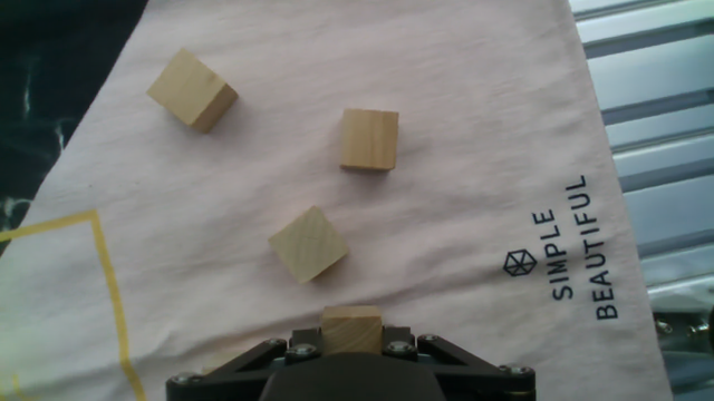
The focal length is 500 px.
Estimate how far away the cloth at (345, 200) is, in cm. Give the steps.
True span ≈ 33.1 cm
Edges: (36, 200), (623, 200)
Apparent span = 623 − 36 = 587 px
Depth = focal length × true span ÷ apparent span = 500 × 33.1 ÷ 587 = 28.2 cm
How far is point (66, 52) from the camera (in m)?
0.288
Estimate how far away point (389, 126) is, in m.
0.260
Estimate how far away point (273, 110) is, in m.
0.289
